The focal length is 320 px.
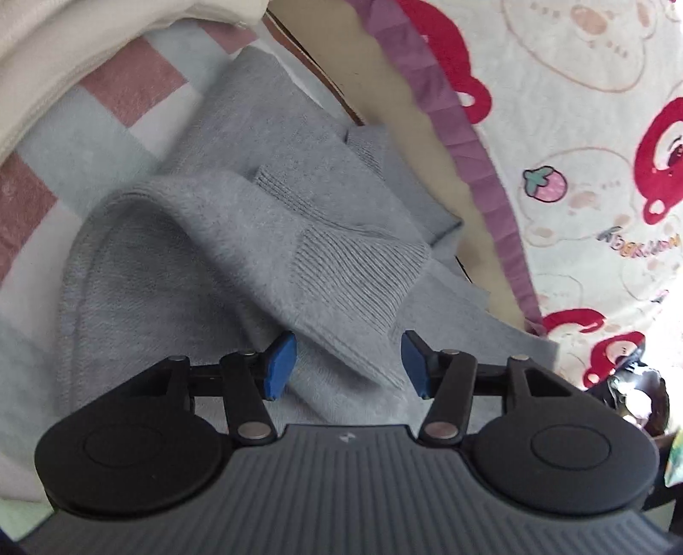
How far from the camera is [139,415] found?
5.6cm

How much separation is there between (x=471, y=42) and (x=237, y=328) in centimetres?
35.1

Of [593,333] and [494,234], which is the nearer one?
[494,234]

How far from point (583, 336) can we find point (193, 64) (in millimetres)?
928

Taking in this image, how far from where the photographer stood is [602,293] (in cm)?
50.2

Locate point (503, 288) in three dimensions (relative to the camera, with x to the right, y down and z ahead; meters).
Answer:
(0.305, 0.027, 0.551)

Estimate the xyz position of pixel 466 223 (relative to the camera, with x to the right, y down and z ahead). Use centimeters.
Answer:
(18.7, -7.8, 45.5)

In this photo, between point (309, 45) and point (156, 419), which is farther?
point (309, 45)

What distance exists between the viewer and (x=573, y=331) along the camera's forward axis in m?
0.555

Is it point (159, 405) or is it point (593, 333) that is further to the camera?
point (593, 333)

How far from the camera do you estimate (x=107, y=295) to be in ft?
0.381

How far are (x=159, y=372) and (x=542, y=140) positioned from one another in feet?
1.439

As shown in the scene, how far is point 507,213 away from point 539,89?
0.645 ft

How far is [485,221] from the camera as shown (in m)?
0.443

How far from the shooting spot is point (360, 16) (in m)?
0.254

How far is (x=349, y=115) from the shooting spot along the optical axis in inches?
13.87

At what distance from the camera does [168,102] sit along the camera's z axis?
16.4cm
